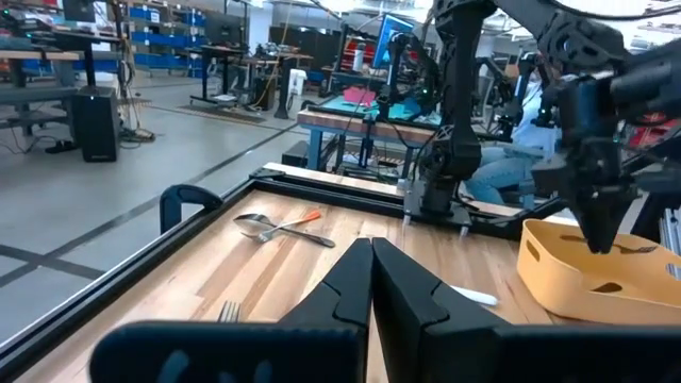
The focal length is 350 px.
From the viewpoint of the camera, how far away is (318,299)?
0.217ft

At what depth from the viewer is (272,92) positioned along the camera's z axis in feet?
17.98

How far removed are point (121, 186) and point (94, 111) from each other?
2.824 feet

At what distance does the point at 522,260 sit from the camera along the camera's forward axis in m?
0.51

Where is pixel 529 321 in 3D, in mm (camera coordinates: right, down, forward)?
(233, 159, 427)

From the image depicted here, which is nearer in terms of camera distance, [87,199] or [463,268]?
[463,268]

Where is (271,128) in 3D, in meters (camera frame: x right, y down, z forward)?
(-1.014, -0.950, 4.937)

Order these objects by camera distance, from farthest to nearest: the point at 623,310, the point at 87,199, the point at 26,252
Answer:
the point at 87,199 → the point at 26,252 → the point at 623,310

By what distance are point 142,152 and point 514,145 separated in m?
3.32

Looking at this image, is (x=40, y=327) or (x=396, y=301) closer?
(x=396, y=301)

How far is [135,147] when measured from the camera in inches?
137.72

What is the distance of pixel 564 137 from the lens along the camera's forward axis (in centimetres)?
41.6

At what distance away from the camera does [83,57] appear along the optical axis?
337.8 centimetres

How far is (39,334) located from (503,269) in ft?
1.86

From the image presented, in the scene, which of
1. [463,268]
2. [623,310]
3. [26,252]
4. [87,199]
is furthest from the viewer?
[87,199]

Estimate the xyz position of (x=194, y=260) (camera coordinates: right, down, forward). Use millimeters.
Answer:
(-196, 86, 453)

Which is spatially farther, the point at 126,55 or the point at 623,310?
the point at 126,55

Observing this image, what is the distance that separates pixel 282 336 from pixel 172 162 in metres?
3.61

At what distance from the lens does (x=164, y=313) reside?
1.179 ft

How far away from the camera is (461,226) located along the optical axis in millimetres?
635

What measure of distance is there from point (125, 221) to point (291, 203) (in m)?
1.96

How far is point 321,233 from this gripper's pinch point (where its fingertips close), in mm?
465

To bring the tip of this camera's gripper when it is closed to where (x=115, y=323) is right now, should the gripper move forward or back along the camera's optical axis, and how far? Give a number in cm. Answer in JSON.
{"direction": "forward", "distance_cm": 22.7}

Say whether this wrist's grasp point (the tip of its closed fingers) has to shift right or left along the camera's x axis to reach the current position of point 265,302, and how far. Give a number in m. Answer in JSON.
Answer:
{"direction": "left", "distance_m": 0.099}

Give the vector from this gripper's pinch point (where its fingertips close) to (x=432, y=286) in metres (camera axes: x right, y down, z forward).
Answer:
(0.009, 0.000, -0.038)

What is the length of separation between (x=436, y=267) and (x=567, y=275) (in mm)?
168

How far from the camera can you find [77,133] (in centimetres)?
295.5
